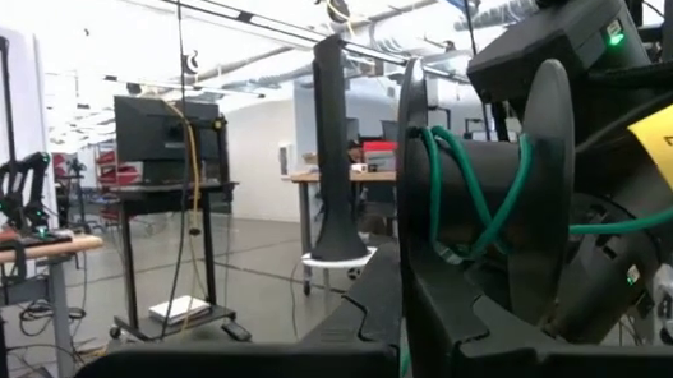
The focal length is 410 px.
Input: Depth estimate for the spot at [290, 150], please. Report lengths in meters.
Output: 5.687 meters.
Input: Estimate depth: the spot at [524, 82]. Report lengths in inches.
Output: That's 6.7 inches.
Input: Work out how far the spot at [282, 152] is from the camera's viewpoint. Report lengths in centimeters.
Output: Depth: 568.1 centimeters.
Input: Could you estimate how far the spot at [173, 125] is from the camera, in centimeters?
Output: It's roughly 245.2 centimeters from the lens.
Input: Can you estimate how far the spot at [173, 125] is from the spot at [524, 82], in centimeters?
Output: About 252.0 centimeters apart.
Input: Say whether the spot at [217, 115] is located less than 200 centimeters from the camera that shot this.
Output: nope
